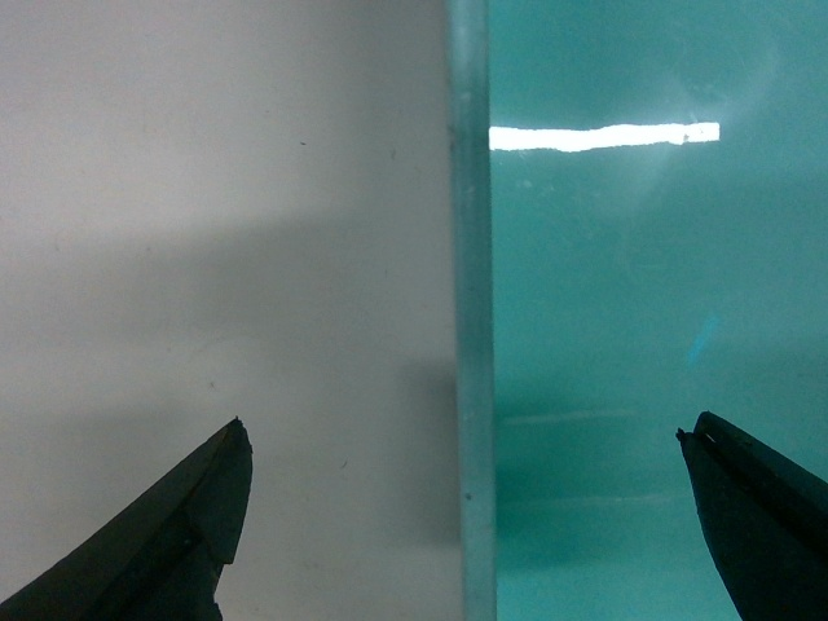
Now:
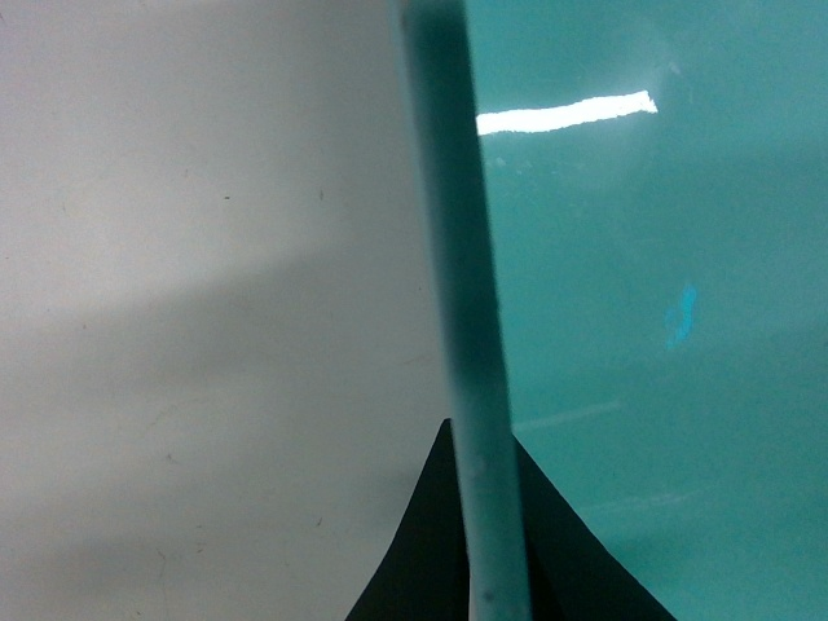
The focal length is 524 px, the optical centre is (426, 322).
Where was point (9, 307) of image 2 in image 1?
[85, 221]
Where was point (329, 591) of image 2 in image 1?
[350, 540]
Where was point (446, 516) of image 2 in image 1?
on the gripper
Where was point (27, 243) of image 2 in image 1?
[112, 160]
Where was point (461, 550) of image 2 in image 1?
on the gripper
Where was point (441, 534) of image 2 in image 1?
on the gripper
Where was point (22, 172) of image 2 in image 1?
[117, 88]
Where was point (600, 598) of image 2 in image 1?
on the gripper
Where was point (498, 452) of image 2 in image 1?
on the gripper
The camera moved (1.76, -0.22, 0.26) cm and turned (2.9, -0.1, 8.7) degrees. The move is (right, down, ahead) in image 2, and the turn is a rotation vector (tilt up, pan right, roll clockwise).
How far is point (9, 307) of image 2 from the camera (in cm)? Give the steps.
Same point in image 1: (85, 221)
Lens distortion: small
Corrected for the turn = (85, 221) rotated by (-2.9, 0.1, -8.7) degrees = (79, 300)
Parallax in x = 79 - 9 = 70 px
Pixels from centre = 79 - 426 = -347 px
Depth = (focal length * move right - pixels from centre * move ahead) / parallax = (524 * 1.76 - (-347) * 0.26) / 70 = (922.24 - (-90.22)) / 70 = 1012.46 / 70 = 14.5 cm
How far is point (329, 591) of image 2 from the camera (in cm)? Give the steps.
Same point in image 1: (350, 540)
Lens distortion: small
Corrected for the turn = (350, 540) rotated by (-2.9, 0.1, -8.7) degrees = (386, 581)
Parallax in x = 386 - 329 = 57 px
Pixels from centre = 386 - 426 = -40 px
Depth = (focal length * move right - pixels from centre * move ahead) / parallax = (524 * 1.76 - (-40) * 0.26) / 57 = (922.24 - (-10.4)) / 57 = 932.64 / 57 = 16.4 cm
